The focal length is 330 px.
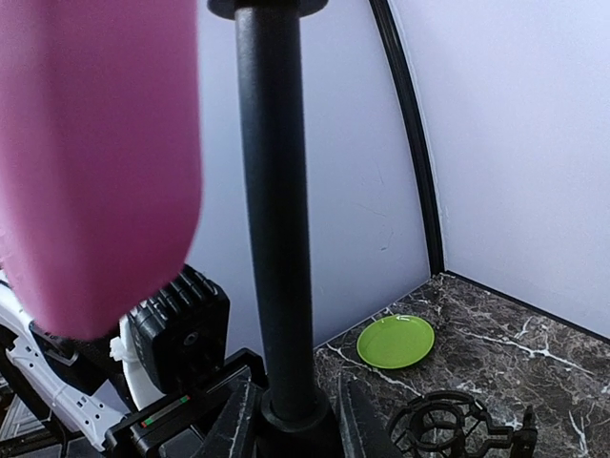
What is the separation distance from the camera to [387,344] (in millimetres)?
592

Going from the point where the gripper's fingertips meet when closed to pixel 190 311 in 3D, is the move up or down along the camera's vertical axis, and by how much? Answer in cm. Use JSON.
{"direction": "up", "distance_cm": 2.5}

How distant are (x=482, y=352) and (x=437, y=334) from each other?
103 millimetres

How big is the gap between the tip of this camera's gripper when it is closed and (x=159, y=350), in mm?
48

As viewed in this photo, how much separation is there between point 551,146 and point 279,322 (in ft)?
1.872

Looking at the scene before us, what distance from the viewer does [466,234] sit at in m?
0.686

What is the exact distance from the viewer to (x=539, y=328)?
0.475m

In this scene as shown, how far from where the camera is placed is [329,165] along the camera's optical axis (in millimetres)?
647

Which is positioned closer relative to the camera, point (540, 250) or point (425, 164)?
point (540, 250)

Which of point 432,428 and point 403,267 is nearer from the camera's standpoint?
point 432,428

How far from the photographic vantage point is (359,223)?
70.4 centimetres

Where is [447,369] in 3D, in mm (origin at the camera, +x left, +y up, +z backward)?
(-261, -241, -488)

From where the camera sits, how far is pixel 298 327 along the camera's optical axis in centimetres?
6.5

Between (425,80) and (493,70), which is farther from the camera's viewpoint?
(425,80)

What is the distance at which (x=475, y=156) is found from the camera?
582mm

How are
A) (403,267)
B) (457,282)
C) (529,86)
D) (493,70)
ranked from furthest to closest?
(403,267), (457,282), (493,70), (529,86)

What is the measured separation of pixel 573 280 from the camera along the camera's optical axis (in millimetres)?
444

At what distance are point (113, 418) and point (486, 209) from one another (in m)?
0.765

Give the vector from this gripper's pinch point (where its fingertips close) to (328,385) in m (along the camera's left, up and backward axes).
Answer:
(-0.058, -0.232, -0.454)

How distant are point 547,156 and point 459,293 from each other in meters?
0.360

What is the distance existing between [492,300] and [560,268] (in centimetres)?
17.3

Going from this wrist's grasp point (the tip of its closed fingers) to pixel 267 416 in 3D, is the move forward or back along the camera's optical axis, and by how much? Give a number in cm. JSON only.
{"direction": "back", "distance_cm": 1.8}

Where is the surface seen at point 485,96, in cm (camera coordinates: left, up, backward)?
(-34.8, 24.4, -49.7)

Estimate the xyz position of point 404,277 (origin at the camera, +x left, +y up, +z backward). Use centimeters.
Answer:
(-27.4, -12.0, -79.1)

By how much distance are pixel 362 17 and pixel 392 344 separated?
27.16 inches

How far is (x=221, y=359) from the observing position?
134mm

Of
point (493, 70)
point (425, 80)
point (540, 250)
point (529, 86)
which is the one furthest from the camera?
point (425, 80)
